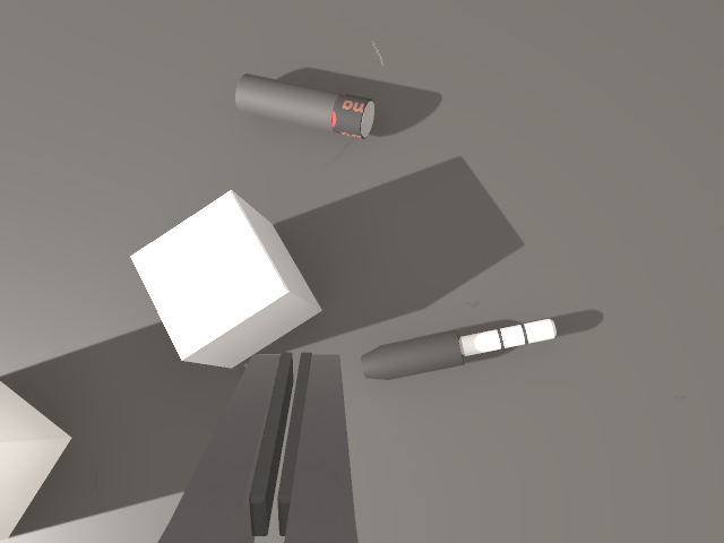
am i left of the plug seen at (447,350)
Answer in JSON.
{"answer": true}
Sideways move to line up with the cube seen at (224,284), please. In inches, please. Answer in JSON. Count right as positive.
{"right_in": -1.1}
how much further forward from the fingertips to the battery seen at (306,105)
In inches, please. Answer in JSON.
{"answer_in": 5.1}
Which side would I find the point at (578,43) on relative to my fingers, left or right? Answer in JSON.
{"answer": "right"}
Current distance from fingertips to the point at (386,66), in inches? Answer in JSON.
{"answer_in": 6.1}
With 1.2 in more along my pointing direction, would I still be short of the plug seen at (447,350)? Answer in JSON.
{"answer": true}
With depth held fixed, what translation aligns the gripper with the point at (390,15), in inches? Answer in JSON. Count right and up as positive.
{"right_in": 1.0, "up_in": 2.4}
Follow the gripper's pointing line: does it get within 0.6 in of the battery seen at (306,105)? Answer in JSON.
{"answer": false}
